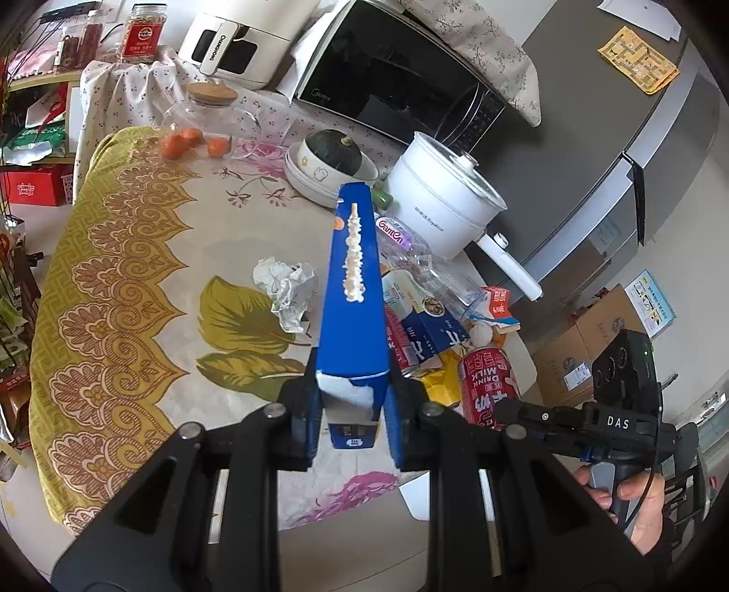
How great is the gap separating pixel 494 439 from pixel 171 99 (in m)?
0.62

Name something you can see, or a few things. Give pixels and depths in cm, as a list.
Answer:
- tall blue biscuit box [351, 292]: 11.3 cm
- white cooking pot [442, 201]: 44.1 cm
- dark squash [333, 160]: 41.1 cm
- microwave [401, 78]: 44.1 cm
- flowered tablecloth [137, 273]: 22.1 cm

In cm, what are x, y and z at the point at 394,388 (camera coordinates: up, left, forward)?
(-3.4, -1.4, 8.9)

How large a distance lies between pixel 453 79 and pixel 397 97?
135 millimetres

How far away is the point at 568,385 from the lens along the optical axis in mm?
916

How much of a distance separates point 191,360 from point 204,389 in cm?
2.9

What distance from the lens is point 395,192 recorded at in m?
0.49

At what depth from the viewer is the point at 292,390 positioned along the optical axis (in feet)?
0.29

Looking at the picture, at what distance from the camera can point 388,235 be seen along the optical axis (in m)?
0.42

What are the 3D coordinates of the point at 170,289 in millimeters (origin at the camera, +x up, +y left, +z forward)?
(-3, 180, 235)

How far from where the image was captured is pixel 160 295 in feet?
0.74

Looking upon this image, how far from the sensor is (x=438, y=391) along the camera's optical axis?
28.6 centimetres

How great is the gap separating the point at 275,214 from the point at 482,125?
1.809 feet

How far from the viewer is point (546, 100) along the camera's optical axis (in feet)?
1.77

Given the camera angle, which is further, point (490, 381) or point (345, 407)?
point (490, 381)

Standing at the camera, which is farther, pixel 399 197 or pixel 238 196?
pixel 399 197

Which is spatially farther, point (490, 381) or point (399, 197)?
point (399, 197)

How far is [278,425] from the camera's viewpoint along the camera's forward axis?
72 millimetres
